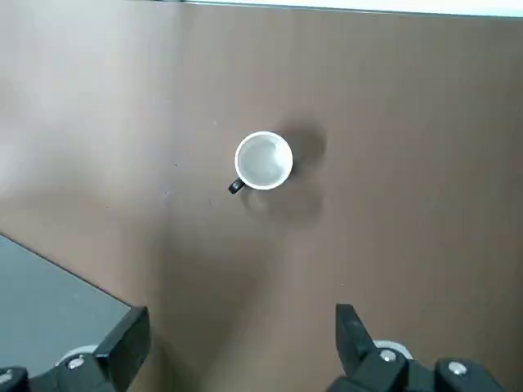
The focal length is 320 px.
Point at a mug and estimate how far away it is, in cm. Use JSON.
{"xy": [264, 160], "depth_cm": 59.7}
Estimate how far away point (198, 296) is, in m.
0.617
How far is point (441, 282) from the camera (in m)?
0.629
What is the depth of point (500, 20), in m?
0.601
